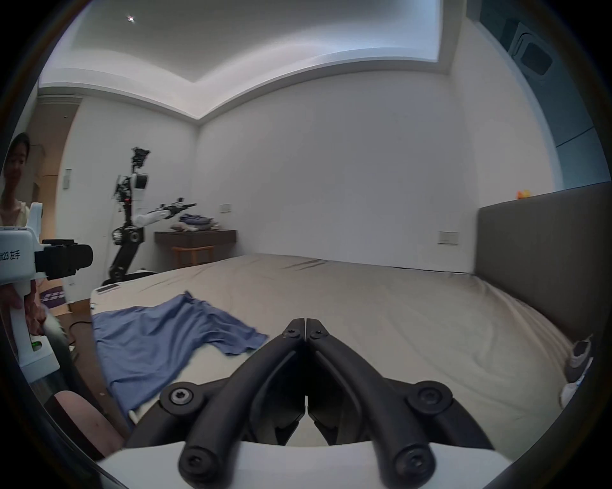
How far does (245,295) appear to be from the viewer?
2.430 feet

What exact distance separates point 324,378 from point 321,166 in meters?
1.557

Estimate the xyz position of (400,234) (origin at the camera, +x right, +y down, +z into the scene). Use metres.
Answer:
(0.714, -0.082, 1.253)

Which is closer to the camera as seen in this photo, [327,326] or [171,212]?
[327,326]

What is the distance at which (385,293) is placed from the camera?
31.25 inches

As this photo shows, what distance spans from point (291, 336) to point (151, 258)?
8.181ft

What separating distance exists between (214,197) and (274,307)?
183.8 cm

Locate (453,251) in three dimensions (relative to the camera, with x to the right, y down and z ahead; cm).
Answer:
(112.2, 4.7, 108.4)

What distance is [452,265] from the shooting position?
1092mm

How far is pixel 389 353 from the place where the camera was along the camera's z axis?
0.375m

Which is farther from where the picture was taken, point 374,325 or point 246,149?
point 246,149

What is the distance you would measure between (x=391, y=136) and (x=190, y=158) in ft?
8.290

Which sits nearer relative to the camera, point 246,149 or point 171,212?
point 171,212

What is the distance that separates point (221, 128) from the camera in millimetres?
1859

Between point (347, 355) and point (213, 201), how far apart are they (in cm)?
231.0

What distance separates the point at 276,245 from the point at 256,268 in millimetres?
525

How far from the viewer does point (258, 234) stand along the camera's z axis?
175.8 centimetres

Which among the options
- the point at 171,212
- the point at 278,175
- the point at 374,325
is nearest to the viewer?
the point at 374,325

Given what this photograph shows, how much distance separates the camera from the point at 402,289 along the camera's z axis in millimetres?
828

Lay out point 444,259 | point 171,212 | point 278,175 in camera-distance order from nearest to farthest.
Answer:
1. point 444,259
2. point 171,212
3. point 278,175

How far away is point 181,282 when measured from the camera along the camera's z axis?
2.663 feet

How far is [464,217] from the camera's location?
40.22 inches

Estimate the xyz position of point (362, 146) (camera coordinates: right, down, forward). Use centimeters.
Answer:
(45.8, -79.8, 128.9)
